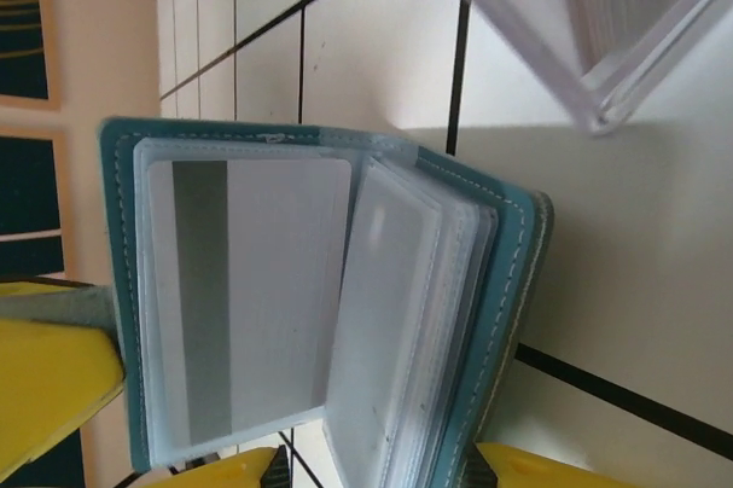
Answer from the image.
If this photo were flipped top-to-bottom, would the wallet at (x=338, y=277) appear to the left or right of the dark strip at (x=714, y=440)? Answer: left
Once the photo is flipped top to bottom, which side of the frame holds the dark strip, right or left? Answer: right
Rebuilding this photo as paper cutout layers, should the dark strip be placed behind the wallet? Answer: no
